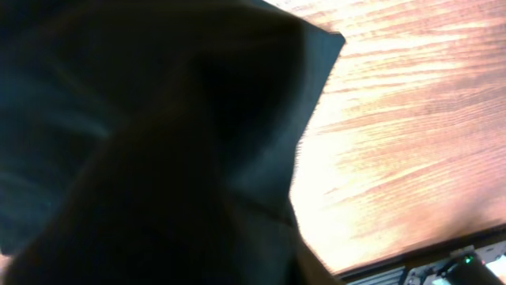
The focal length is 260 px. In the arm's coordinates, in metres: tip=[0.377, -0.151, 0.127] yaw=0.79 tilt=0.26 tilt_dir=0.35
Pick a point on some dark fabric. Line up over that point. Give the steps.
Dark fabric: at (178, 85)
Where the gripper would land: (215, 101)
Error right in the image ≈ -0.026 m
Error up in the image ≈ 0.014 m
Image right, in the arm's axes = (cos(yaw), sin(yaw)) = (cos(0.79), sin(0.79)) = (0.704, 0.710)
Image up, in the arm's axes = (-sin(yaw), cos(yaw)) = (-0.710, 0.704)
Move = error right × image right + error up × image up = -0.026 × (0.704, 0.710) + 0.014 × (-0.710, 0.704) = (-0.028, -0.009) m
Target = tip + move = (0.377, -0.151) + (-0.028, -0.009) = (0.349, -0.160) m
Length of the move = √((-0.028)² + (-0.009)²) = 0.029 m
Already lined up (within 0.02 m)? 0.029 ≥ 0.02, so no
